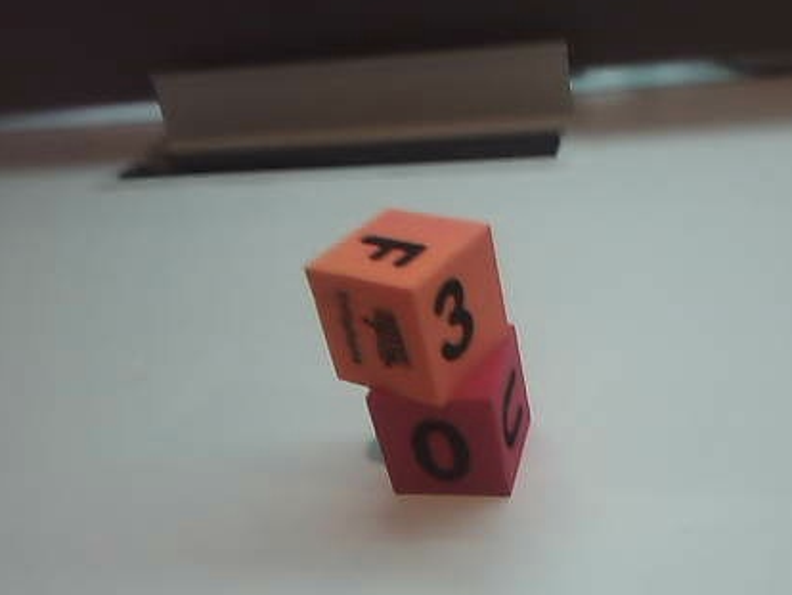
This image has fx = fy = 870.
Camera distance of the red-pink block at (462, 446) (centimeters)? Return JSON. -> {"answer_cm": 34}
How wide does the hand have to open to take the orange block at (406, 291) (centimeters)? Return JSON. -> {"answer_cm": 7}
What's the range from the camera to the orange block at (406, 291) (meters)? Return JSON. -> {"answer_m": 0.30}
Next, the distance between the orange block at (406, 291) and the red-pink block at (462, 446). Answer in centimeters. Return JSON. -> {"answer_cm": 7}
